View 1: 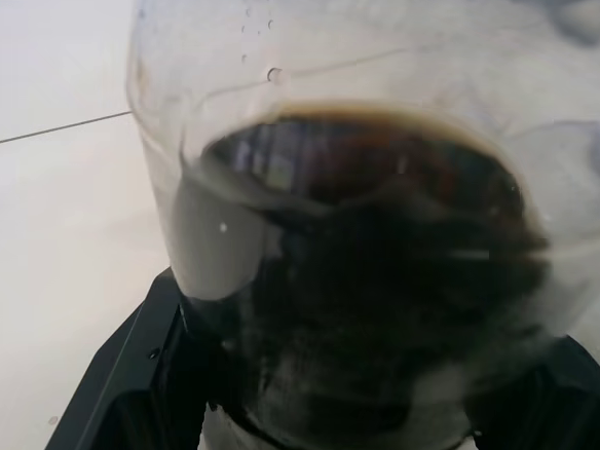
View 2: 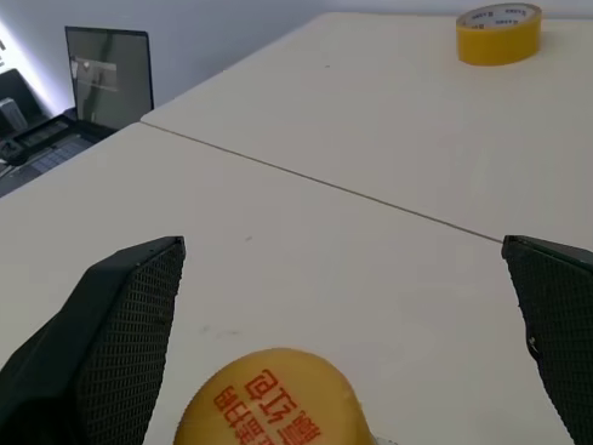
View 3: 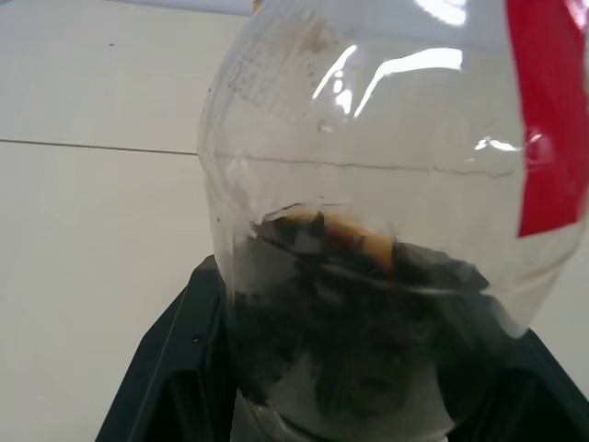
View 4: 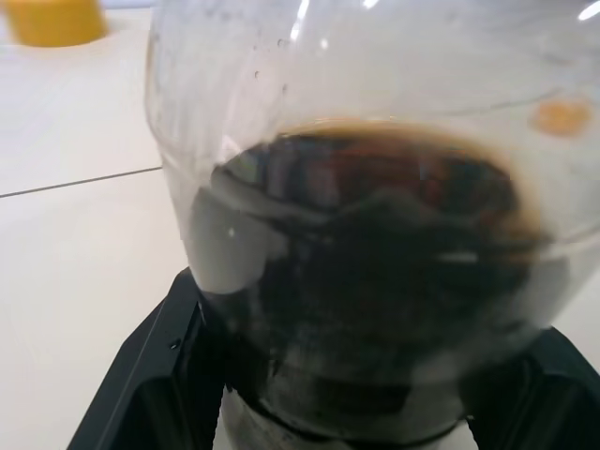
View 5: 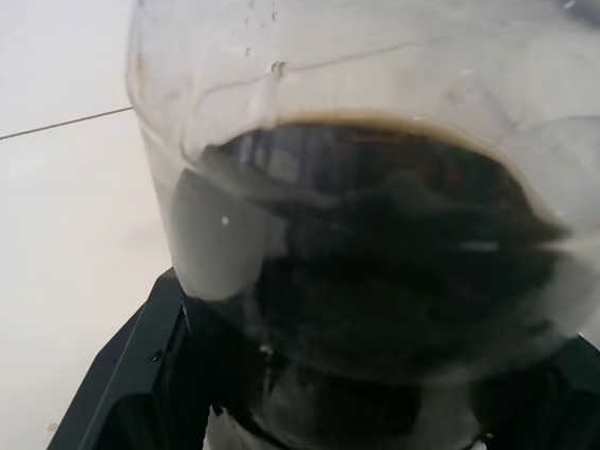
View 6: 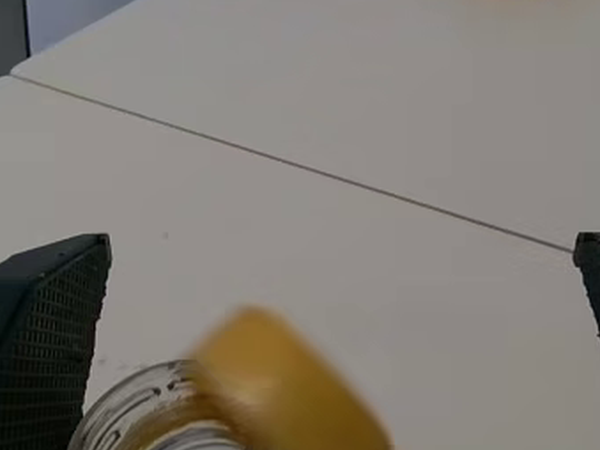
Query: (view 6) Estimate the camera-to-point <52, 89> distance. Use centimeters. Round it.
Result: 56 centimeters.
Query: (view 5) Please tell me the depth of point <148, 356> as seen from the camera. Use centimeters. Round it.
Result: 6 centimeters.
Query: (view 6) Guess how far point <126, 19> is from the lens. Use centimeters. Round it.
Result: 66 centimeters.
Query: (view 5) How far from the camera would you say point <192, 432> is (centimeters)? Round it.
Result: 7 centimeters.
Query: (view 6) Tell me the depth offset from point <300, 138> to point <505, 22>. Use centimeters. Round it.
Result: 6 centimeters.
